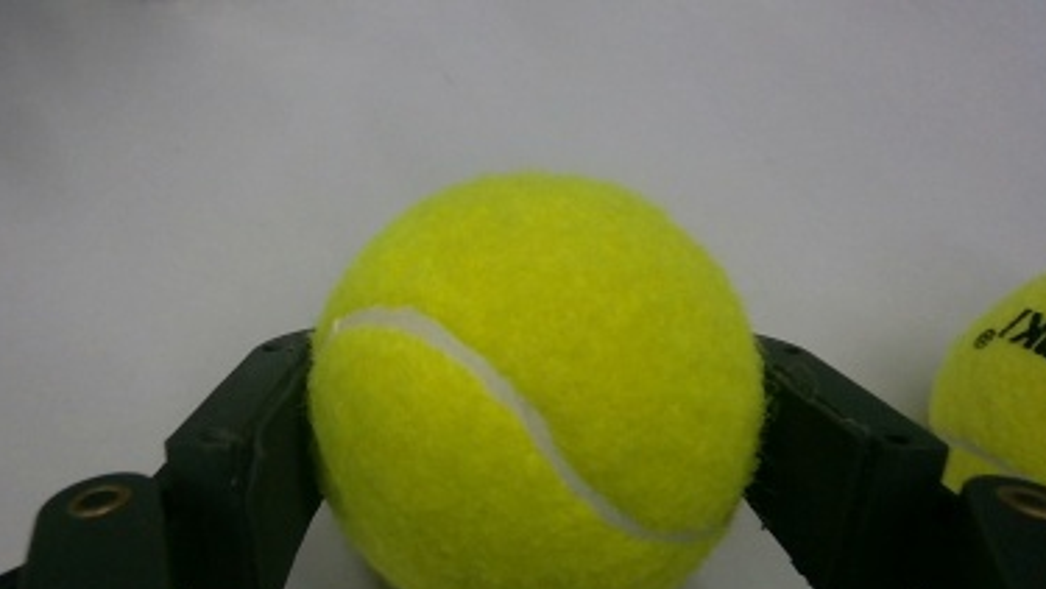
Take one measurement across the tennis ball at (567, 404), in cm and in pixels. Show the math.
Real size ≈ 5.5 cm
Opposite edges: (311, 404), (762, 404)
Size in pixels = 762 − 311 = 451 px
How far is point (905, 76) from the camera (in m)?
0.18
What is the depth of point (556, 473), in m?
0.06
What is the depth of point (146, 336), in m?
0.13
